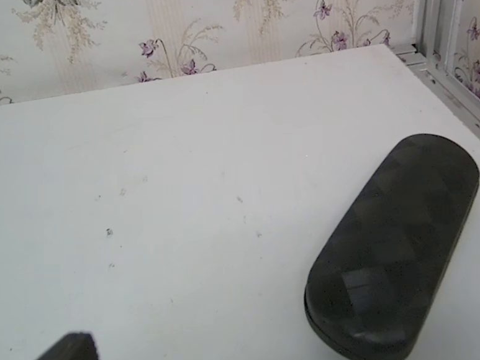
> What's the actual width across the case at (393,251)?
63 mm
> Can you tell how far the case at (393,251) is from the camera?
222 mm
